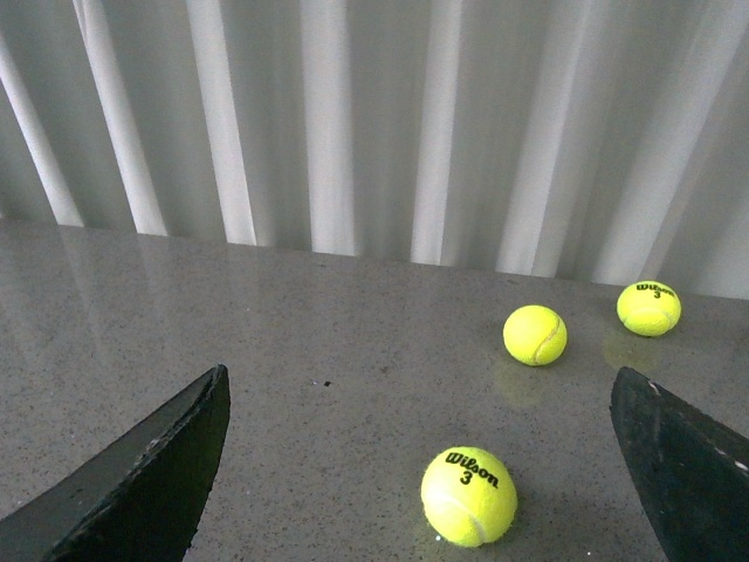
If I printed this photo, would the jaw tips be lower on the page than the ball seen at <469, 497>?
No.
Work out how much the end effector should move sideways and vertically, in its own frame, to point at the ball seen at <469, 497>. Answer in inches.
Go 2.3 in to the right and 8.5 in down.
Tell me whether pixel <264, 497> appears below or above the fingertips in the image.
Pixel <264, 497> appears below the fingertips in the image.
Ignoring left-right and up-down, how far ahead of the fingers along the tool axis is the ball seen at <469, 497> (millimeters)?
Approx. 129 mm.
